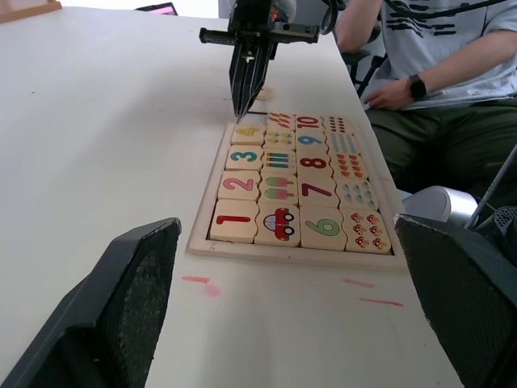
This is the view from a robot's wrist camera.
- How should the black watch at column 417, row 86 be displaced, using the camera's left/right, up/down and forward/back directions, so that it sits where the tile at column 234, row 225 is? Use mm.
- Left by 449 millimetres, down by 310 millimetres and back by 661 millimetres
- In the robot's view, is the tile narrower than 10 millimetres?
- No
